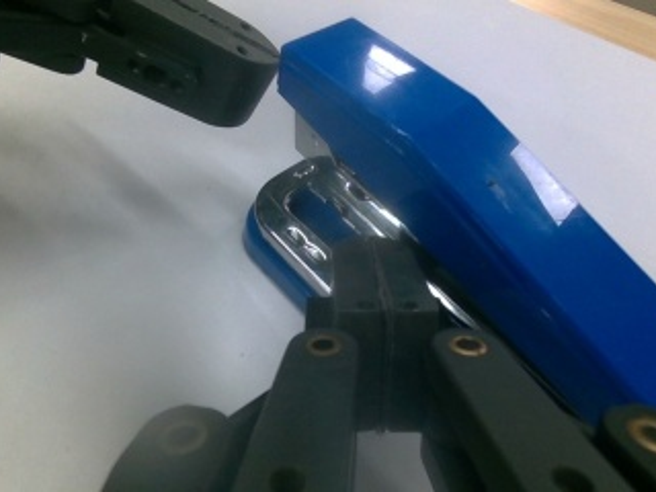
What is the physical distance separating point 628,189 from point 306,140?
0.12m

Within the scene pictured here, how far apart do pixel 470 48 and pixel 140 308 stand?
18.3cm

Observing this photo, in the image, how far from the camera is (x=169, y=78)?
0.11 meters

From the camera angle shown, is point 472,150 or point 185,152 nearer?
point 472,150

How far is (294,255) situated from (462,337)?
5.9cm

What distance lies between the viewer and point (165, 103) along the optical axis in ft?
0.37

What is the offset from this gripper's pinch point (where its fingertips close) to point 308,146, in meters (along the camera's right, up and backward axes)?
(-0.014, 0.033, -0.008)

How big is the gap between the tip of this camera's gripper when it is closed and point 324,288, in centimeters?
1.4

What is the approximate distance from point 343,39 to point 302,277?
0.191ft

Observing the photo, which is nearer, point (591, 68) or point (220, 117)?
point (220, 117)

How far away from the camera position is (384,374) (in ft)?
0.24

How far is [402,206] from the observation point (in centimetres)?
9.2

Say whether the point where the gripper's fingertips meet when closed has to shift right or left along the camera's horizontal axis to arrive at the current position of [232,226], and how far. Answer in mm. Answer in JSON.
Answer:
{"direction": "left", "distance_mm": 39}

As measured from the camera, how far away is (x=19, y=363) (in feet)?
0.37

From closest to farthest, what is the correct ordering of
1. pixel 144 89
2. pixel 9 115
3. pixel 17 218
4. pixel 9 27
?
pixel 9 27
pixel 144 89
pixel 17 218
pixel 9 115

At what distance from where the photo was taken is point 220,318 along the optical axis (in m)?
0.12

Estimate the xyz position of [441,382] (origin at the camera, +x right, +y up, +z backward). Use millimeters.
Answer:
(16, -19, -61)

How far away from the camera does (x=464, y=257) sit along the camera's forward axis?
0.281ft

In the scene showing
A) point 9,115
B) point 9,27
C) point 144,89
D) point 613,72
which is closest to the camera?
point 9,27

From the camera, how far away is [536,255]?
80 mm

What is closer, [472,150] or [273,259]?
[472,150]

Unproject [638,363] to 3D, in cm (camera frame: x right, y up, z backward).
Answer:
(5.3, -2.0, -7.5)

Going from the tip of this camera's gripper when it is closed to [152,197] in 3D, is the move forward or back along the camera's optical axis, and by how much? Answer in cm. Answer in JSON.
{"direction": "forward", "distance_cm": 3.6}

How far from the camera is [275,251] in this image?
0.12 metres

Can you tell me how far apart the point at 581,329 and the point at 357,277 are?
0.04 meters

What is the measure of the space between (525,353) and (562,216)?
1.06 inches

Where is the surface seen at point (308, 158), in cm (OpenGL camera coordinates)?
(-0.5, 2.4, -12.5)
